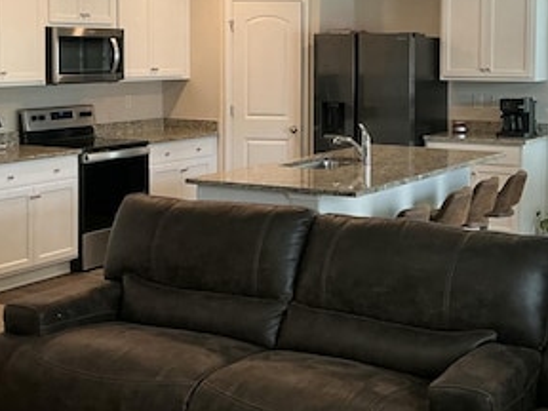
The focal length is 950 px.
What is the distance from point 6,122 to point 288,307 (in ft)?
12.5

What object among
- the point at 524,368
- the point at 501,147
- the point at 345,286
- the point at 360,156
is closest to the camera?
the point at 524,368

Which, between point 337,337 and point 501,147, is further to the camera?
point 501,147

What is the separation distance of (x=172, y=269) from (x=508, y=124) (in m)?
4.26

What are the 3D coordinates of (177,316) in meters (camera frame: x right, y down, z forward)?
(-0.38, 0.44, 3.89)

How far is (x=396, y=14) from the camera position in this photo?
26.9 ft

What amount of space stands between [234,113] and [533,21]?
257cm

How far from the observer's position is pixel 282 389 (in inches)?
125

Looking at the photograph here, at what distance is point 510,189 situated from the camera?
5629 mm

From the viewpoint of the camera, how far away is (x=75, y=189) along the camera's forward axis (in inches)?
262

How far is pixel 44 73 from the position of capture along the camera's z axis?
21.9ft

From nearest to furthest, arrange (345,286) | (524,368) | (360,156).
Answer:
(524,368)
(345,286)
(360,156)

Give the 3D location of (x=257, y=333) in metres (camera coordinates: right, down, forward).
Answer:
(-0.06, 0.48, 3.69)

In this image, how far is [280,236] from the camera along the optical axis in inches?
149

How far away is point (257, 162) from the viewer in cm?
797

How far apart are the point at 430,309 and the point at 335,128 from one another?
4350 millimetres

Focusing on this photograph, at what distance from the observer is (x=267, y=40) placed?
25.7 feet

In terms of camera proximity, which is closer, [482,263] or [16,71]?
[482,263]

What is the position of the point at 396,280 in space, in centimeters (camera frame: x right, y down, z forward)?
(45, 27, 347)

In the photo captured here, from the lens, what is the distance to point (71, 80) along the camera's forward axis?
268 inches

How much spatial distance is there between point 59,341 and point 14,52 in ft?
10.6

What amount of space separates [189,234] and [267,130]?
13.2 ft

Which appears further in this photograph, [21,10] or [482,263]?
[21,10]
